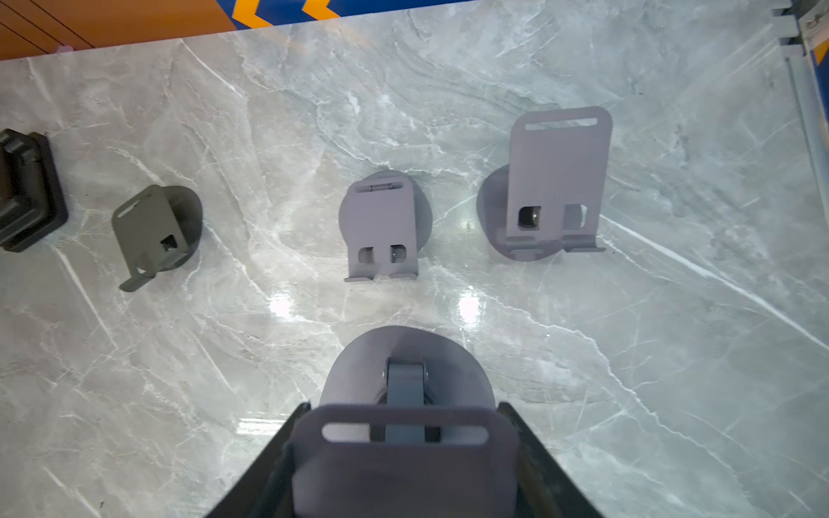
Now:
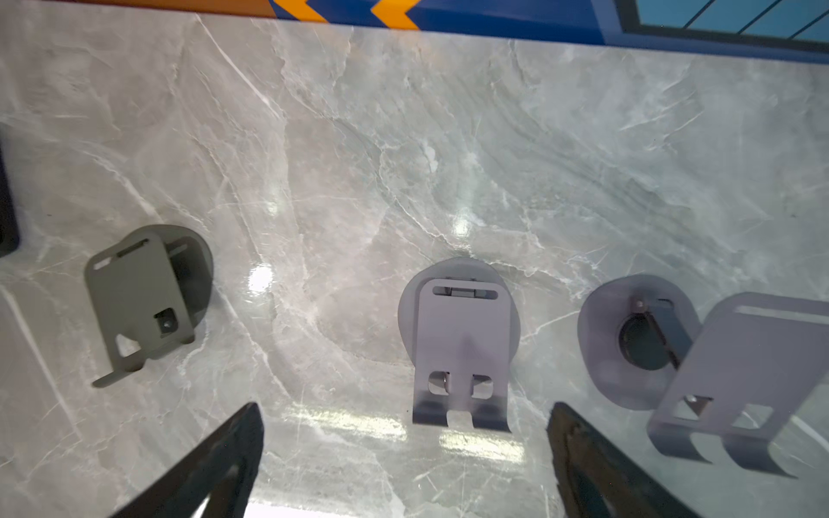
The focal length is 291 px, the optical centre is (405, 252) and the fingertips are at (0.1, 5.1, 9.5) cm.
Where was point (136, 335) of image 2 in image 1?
[149, 257]
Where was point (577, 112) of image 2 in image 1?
[461, 50]
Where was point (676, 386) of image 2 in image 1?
[511, 202]
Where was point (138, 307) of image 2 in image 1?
[149, 238]
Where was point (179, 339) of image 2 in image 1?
[178, 251]
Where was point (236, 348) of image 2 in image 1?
[222, 265]
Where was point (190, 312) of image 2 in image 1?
[187, 243]
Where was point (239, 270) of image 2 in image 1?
[221, 208]
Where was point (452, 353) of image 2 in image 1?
[373, 233]
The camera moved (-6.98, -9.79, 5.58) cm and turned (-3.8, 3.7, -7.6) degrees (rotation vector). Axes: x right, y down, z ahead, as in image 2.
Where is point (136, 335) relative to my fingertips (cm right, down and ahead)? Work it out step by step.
Same point in image 1: (149, 257)
Lens distortion: small
With the camera's turn undone = (149, 257) rotated by (3.8, -3.7, 7.6) degrees = (115, 200)
Shift in y = 200 - 335 = -135 px
Pixels from centre = 200 - 252 = -52 px
Depth = (focal length × move down - pixels from centre × move ahead) / shift = (291 × (-9.79) - (-52) × 5.58) / (-135) = (-2848.89 - (-290.16)) / (-135) = -2558.73 / (-135) = 19.0 cm
Right of the camera ≈ -17.6 cm
Down from the camera ≈ 5.1 cm
Offset = (right, down, depth) - fingertips = (-17.6, 5.1, 19.0) - (0.1, 5.1, 9.5) = (-17.7, 0.0, 9.5) cm
Between the fingers? no
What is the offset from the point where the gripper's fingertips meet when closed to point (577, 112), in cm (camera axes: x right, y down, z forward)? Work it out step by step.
Same point in image 1: (461, 50)
Lens distortion: small
With the camera's turn undone = (461, 50) rotated by (3.8, -3.7, 7.6) degrees = (472, 32)
Shift in x = 472 - 577 = -105 px
Pixels from centre = 472 - 405 = 67 px
Depth = (focal length × move right - pixels from centre × move ahead) / shift = (291 × (-6.98) - 67 × 5.58) / (-105) = (-2031.18 - 373.86) / (-105) = -2405.04 / (-105) = 22.9 cm
Right of the camera ≈ 13.6 cm
Down from the camera ≈ -10.4 cm
Offset = (right, down, depth) - fingertips = (13.6, -10.4, 22.9) - (0.1, 5.1, 9.5) = (13.5, -15.5, 13.4) cm
Between the fingers? no
